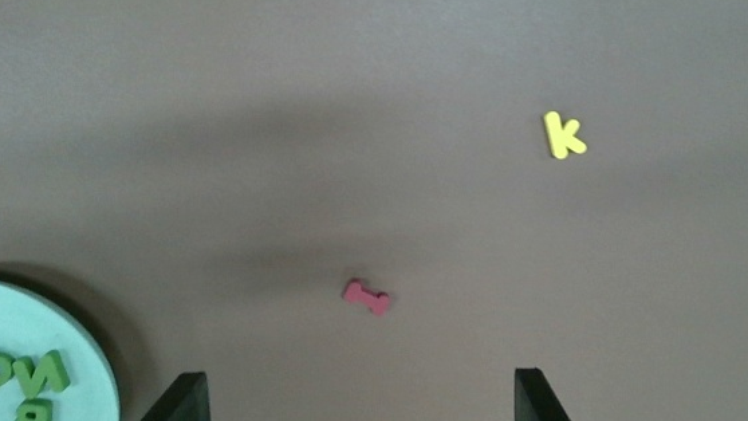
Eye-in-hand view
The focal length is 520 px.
fingertip approach distance the green letter at [50, 370] (centimetres) = 20.3
left/right shift for the green letter at [50, 370] (centimetres; positive means left) = 24.0
the mint green plate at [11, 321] ahead of fingertips along the gripper's axis (centimetres) = 20.4
TCP lateral offset to the mint green plate (centimetres; count left as positive) = 26.5
